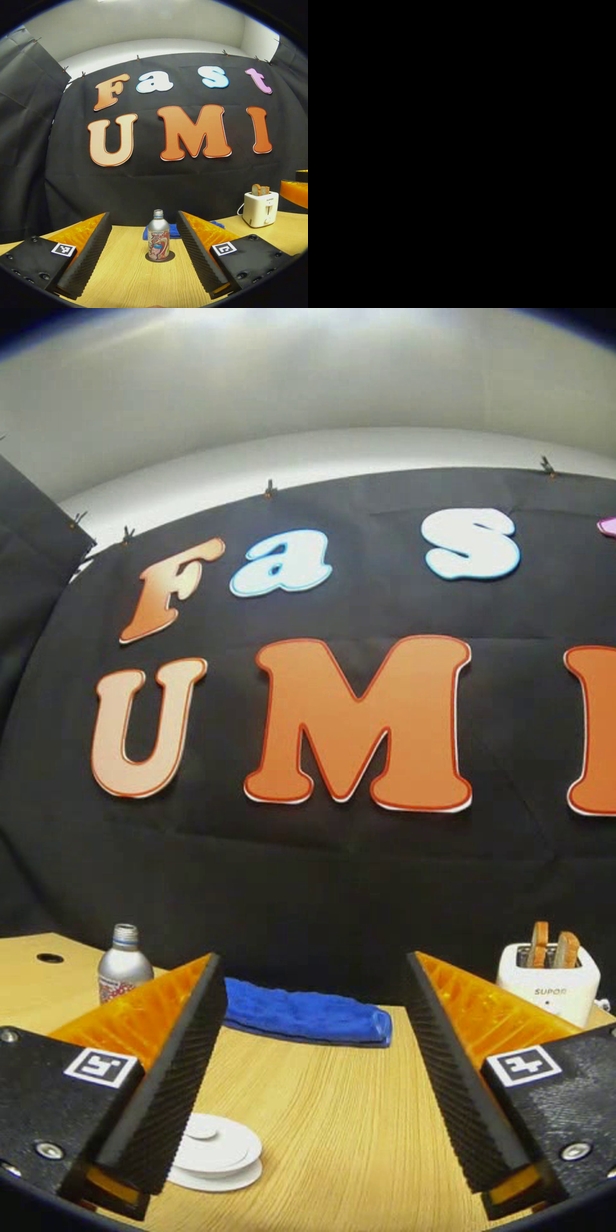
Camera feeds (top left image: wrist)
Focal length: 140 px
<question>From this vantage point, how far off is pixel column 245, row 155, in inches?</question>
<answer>24.4 in</answer>
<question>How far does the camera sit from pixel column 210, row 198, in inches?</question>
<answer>24.0 in</answer>
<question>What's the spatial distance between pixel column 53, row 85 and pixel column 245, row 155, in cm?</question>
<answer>152.2 cm</answer>
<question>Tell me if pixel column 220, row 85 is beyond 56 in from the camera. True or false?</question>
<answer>false</answer>
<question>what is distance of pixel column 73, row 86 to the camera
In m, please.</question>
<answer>0.947 m</answer>
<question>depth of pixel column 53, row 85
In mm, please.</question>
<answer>791 mm</answer>
